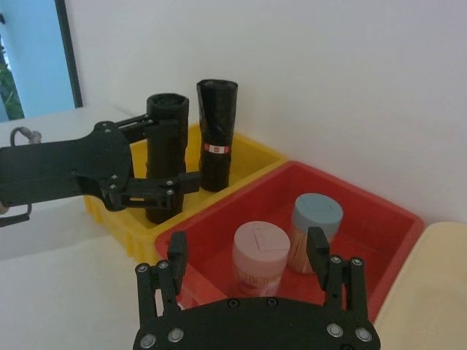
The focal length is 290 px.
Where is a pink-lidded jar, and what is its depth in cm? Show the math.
Position in the image: (261, 243)
Edge pixels: (232, 256), (286, 262)
Apparent span = √((286 - 232)² + (262 - 256)²) = 54 px
Real span ≈ 4.5 cm
Distance from the camera = focal length · real span / apparent span = 290 · 4.5 / 54 = 24.2 cm
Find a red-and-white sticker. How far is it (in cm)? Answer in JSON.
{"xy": [220, 149], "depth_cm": 39.6}
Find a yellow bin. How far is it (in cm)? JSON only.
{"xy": [253, 160], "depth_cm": 43.5}
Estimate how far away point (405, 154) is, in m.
0.323
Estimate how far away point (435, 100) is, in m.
0.286
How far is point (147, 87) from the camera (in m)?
0.589
